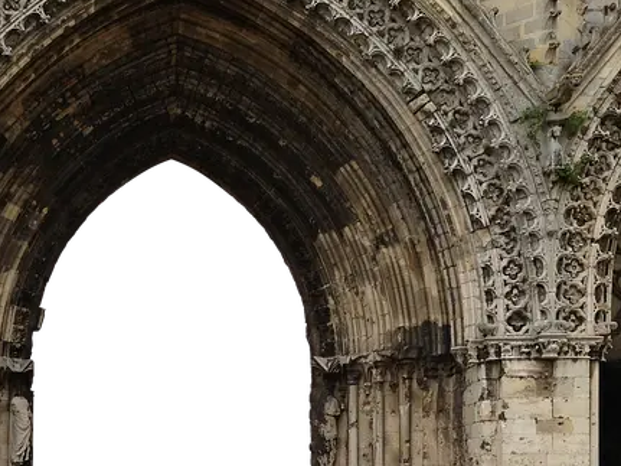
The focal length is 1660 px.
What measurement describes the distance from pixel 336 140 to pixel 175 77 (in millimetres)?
1654

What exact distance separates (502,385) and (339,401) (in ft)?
7.82

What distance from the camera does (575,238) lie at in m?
14.3

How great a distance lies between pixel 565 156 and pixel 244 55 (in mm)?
3087

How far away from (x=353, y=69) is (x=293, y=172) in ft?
5.33

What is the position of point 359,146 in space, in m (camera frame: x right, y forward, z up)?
(0.44, 15.16, 0.79)

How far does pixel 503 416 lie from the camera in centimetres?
1406

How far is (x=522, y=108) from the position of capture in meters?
14.4

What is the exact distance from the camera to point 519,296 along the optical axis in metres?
14.2

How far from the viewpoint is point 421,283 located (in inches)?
599

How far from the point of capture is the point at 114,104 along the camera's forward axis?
1559 centimetres

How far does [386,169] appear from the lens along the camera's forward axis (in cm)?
1510

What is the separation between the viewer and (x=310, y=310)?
1631 centimetres

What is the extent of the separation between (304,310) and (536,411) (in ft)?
10.3

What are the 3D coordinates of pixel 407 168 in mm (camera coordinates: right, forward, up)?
(856, 14806, 576)

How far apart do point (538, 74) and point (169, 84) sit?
3.50 metres

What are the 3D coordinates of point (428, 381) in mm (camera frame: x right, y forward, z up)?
(1075, 15211, -1352)

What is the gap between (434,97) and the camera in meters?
14.5
